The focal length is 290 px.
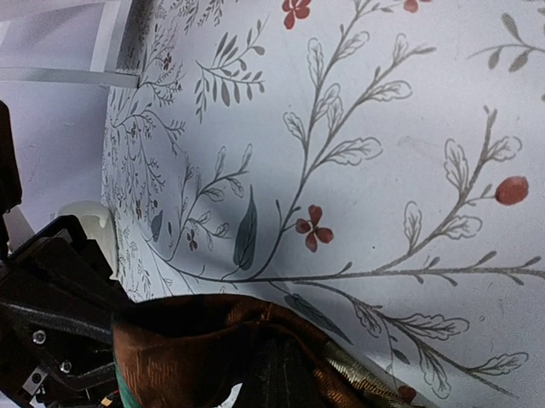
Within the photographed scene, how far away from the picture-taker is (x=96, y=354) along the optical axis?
105mm

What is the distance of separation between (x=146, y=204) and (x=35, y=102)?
0.352 metres

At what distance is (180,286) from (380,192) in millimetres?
143

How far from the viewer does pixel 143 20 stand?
245mm

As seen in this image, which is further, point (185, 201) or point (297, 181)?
point (185, 201)

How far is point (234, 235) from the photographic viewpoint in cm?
12.3

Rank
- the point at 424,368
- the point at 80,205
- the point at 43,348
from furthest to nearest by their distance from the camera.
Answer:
the point at 80,205 → the point at 43,348 → the point at 424,368

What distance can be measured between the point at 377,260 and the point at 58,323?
0.115 meters

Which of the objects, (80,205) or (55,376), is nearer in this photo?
(55,376)

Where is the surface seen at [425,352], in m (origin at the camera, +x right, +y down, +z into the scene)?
(0.039, 0.039, 0.061)

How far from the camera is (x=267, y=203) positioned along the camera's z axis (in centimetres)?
10.6

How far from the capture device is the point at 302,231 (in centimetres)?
9.3

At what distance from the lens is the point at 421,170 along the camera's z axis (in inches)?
2.48

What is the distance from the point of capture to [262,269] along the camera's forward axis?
0.109 meters

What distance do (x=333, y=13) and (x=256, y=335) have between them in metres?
0.108

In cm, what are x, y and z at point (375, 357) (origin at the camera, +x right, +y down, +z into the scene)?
(2.9, 4.5, 7.3)

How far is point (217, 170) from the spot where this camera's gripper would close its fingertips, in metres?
0.081

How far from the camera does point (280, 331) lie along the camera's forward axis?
0.092m

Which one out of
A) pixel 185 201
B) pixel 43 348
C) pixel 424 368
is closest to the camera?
pixel 424 368

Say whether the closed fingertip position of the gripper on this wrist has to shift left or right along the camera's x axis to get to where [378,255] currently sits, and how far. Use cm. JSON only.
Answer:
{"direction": "right", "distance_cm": 2.6}

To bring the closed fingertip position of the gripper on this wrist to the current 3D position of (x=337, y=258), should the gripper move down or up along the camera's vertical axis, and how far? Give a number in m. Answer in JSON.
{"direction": "up", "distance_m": 0.036}

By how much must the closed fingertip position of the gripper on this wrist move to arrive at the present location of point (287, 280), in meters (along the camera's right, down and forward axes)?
(0.003, -0.025, 0.006)

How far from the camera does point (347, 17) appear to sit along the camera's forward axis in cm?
7.4

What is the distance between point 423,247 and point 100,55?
12.90 inches

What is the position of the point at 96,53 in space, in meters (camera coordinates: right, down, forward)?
(-0.226, -0.189, 0.289)

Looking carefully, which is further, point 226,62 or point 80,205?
point 80,205
